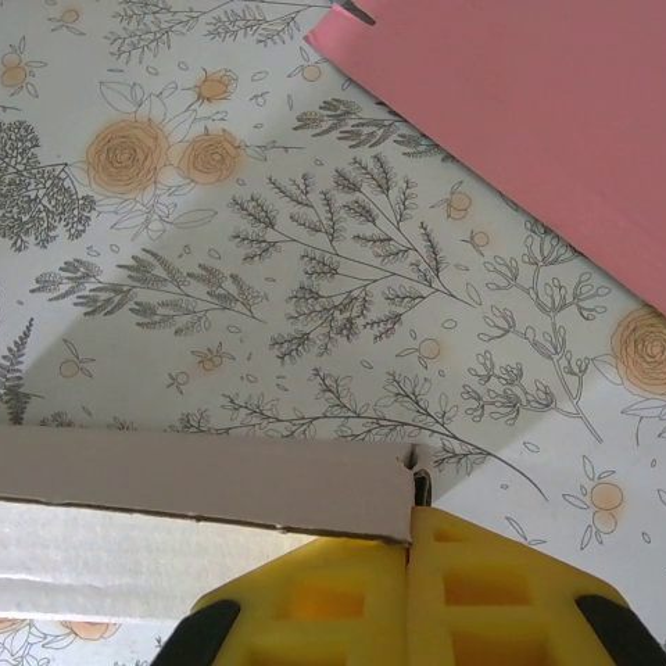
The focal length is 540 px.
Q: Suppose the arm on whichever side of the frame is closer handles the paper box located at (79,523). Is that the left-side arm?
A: yes
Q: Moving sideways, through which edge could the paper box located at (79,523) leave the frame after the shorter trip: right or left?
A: left
